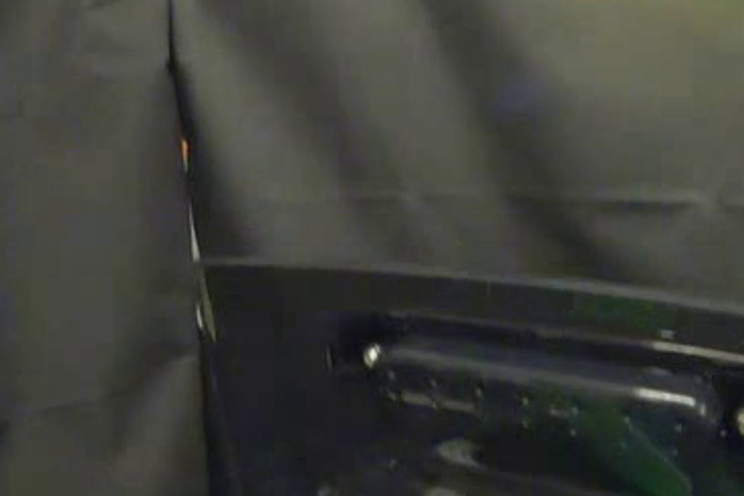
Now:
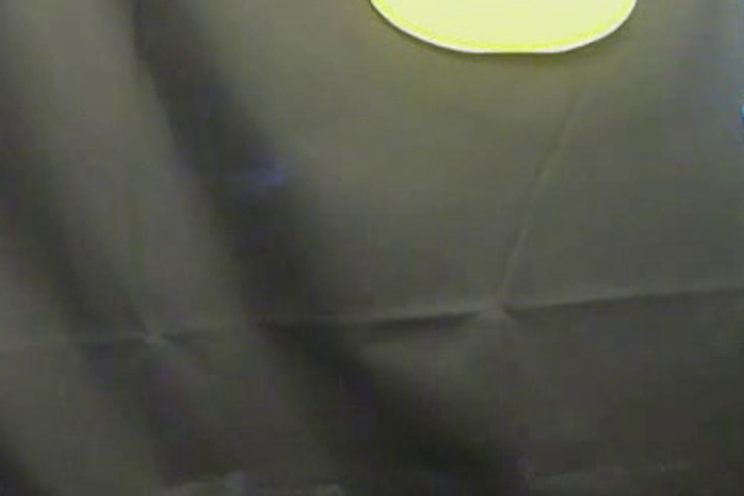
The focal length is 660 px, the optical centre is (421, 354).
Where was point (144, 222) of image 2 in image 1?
[412, 107]
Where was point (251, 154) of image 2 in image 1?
[506, 56]
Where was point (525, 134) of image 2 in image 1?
out of view
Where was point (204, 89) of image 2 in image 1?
[466, 2]
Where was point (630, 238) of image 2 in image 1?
out of view
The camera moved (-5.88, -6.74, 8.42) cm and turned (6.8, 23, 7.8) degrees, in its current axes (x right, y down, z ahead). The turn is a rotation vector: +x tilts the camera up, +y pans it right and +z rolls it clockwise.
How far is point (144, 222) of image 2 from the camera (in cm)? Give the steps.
Match in image 1: (412, 107)
Lens distortion: too large to triangulate
Estimated depth: about 53.4 cm
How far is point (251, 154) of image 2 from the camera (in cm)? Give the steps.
Match in image 1: (506, 56)
Lens distortion: too large to triangulate
Estimated depth: about 54.1 cm
